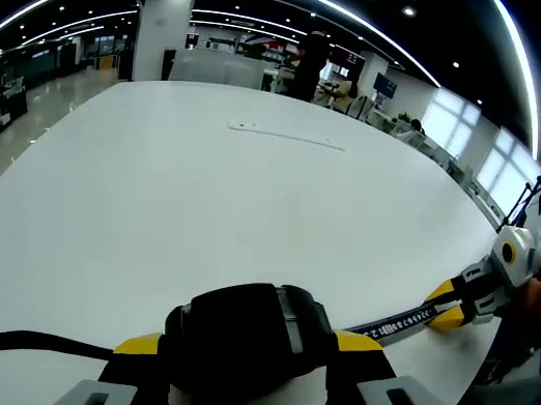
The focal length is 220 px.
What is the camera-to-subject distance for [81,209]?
17.5 cm

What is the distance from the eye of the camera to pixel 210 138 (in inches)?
14.91

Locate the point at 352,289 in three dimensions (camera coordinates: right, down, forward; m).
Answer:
(0.086, 0.087, 0.203)

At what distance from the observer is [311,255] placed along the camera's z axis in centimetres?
22.4

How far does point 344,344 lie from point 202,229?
0.169m

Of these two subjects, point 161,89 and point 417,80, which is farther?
point 417,80

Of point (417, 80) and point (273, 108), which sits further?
point (417, 80)

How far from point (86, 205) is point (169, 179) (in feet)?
0.361

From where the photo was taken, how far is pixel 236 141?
1.293ft

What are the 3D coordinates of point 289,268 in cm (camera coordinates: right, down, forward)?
(1.9, 6.3, 20.2)

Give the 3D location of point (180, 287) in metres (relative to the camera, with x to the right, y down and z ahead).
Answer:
(-0.071, 0.066, 0.154)

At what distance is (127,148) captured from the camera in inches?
11.34

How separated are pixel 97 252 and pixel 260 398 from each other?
180 mm

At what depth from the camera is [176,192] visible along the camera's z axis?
0.241 meters

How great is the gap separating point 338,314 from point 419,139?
3.857 meters

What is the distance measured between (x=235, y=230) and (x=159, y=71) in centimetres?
504.0

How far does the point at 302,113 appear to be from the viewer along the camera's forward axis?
766 millimetres

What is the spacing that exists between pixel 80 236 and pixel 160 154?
176 millimetres

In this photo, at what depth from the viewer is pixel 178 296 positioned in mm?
147

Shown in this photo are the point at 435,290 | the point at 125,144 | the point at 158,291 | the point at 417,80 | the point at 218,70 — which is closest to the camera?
the point at 158,291

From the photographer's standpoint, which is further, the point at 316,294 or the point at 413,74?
the point at 413,74

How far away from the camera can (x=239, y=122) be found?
0.486 meters

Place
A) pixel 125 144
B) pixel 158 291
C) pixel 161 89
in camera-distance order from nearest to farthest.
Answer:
pixel 158 291, pixel 125 144, pixel 161 89
